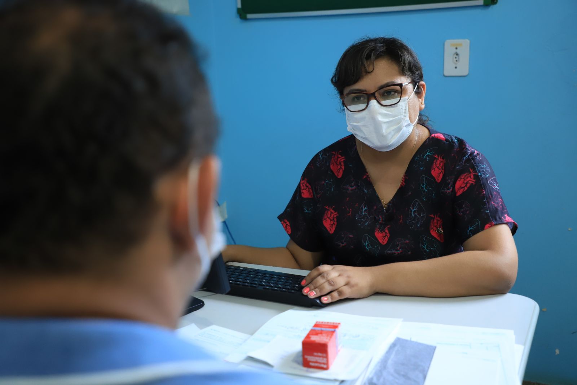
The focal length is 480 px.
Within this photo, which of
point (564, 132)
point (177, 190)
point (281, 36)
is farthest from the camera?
point (281, 36)

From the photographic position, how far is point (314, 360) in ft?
2.71

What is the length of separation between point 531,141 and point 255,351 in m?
1.50

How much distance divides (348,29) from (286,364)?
64.5 inches

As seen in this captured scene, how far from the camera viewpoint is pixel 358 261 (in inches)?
57.2

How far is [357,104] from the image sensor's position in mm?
1427

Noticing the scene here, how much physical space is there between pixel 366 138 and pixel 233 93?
1.16 metres

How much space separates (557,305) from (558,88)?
2.81ft

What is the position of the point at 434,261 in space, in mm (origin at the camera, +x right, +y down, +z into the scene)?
(354, 166, 1156)

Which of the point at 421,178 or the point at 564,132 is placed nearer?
the point at 421,178

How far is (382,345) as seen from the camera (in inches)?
35.0

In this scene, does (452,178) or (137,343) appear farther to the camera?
(452,178)

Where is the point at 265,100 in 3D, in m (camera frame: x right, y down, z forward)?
(-0.11, -0.45, 2.33)

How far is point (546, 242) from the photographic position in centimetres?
191

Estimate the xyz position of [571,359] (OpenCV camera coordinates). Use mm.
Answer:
(1151, 678, 1946)

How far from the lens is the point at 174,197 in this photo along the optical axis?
0.35 meters

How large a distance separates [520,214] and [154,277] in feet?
6.20

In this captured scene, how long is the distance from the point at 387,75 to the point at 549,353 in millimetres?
1399

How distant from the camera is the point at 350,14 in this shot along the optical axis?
208cm

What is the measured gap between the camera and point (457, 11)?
6.23 feet

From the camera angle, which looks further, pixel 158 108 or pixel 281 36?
pixel 281 36

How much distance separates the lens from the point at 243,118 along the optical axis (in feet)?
7.90

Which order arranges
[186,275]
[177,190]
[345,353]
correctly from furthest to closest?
[345,353] → [186,275] → [177,190]
